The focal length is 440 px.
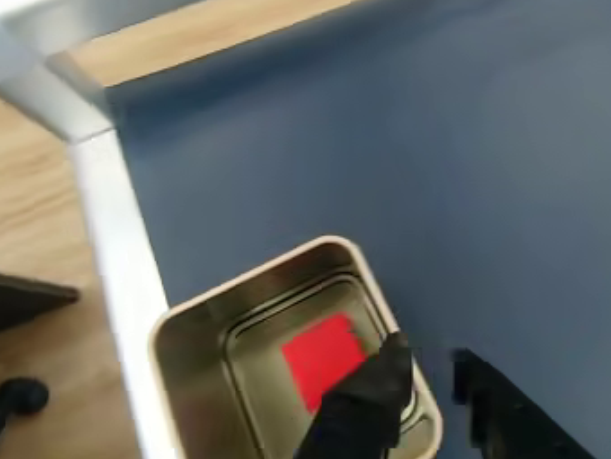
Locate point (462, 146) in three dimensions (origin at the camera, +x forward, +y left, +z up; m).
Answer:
(0.206, -0.077, 0.040)

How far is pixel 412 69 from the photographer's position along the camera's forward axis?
0.215 metres

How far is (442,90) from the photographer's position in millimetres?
211

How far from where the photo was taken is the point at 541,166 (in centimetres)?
20.0

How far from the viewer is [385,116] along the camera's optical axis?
213mm

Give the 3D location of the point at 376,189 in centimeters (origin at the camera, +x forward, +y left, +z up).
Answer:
(20.9, -3.4, 1.9)

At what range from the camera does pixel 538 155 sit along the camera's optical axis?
0.201 metres

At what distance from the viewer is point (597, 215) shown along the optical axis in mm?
195

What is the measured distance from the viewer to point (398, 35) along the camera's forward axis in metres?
0.217

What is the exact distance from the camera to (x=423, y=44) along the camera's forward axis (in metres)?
0.216
